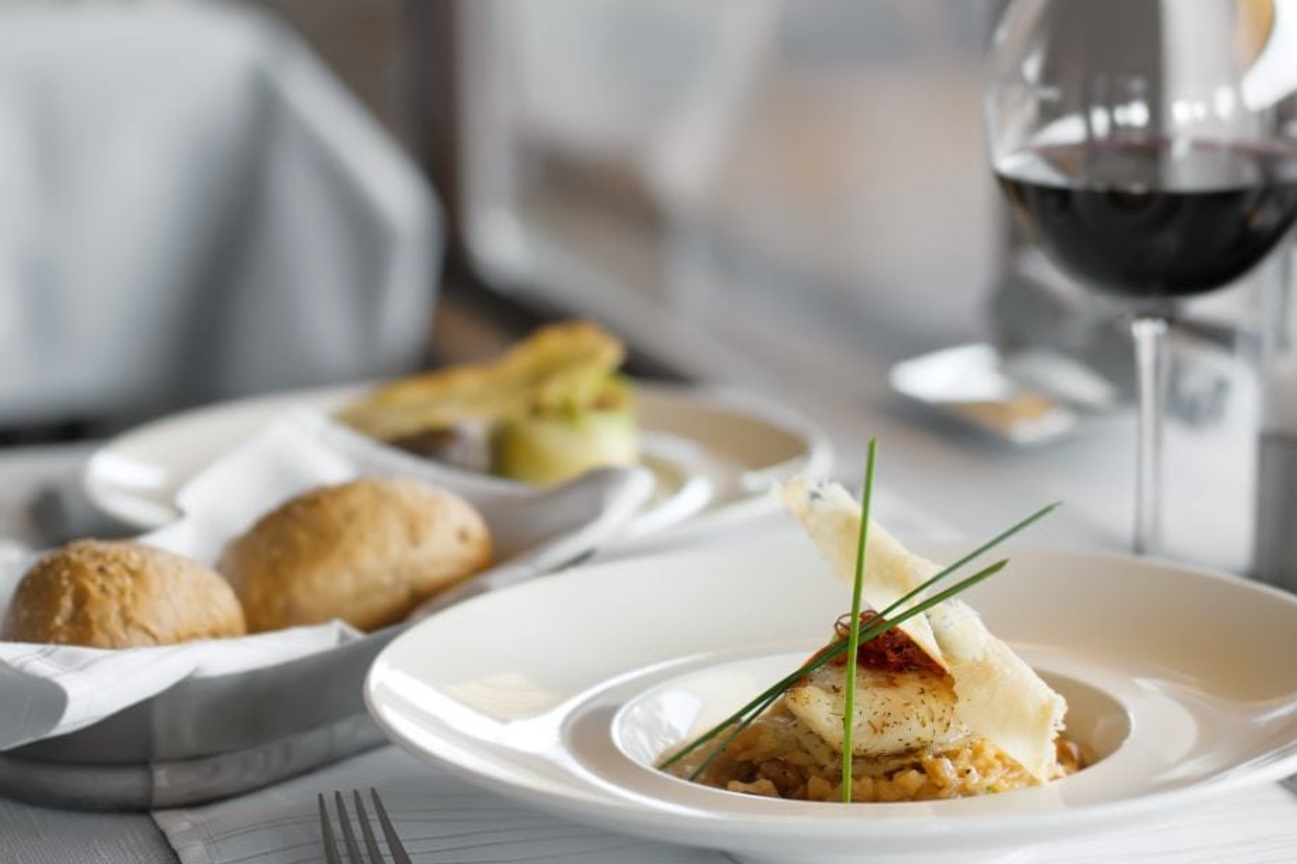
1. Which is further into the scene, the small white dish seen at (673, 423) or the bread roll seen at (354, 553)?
The small white dish
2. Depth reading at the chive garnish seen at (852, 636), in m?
~0.688 meters
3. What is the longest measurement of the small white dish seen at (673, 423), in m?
~0.269 meters
